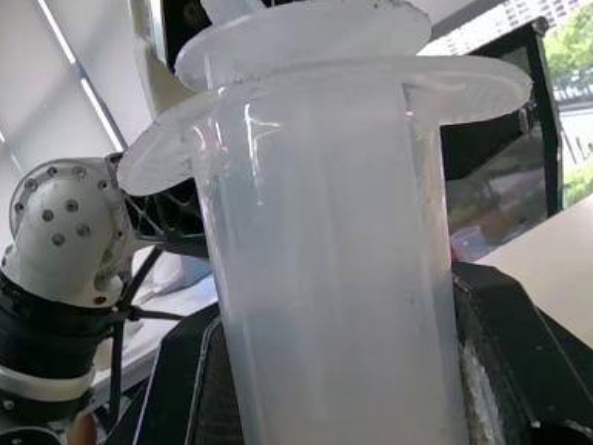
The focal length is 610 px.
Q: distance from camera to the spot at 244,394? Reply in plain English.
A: The distance between the lens and the spot at 244,394 is 0.080 m.
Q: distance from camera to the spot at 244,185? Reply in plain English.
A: The distance between the lens and the spot at 244,185 is 0.079 m.
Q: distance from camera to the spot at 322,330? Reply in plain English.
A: The distance between the lens and the spot at 322,330 is 0.076 m.
